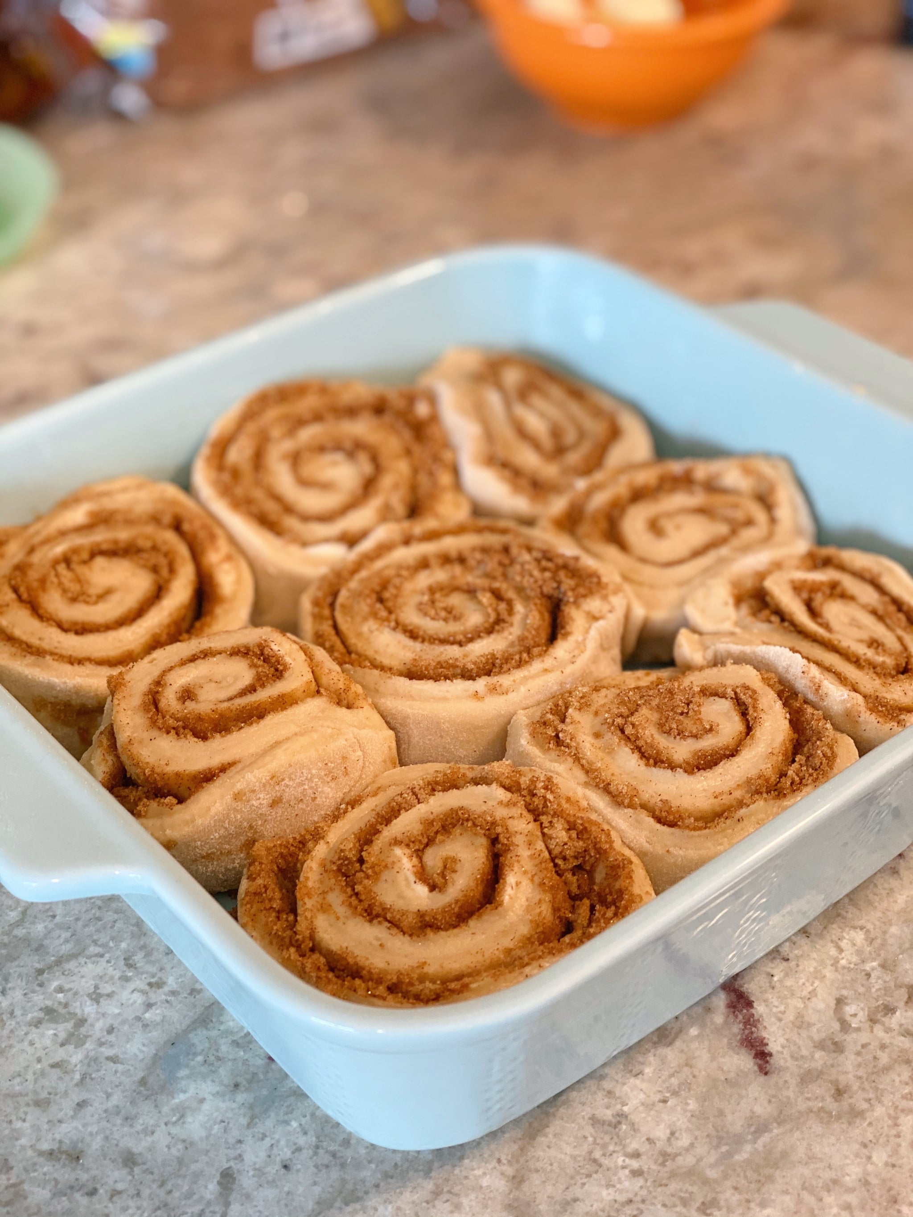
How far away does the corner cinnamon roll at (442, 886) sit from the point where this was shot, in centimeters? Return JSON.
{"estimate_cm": 39}
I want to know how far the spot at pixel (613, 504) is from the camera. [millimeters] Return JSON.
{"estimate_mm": 516}
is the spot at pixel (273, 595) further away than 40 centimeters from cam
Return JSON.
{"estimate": true}
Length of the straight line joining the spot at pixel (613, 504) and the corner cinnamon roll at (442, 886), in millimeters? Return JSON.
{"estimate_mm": 156}
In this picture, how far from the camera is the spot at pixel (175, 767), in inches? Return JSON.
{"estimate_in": 16}
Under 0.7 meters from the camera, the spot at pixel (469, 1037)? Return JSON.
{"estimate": true}
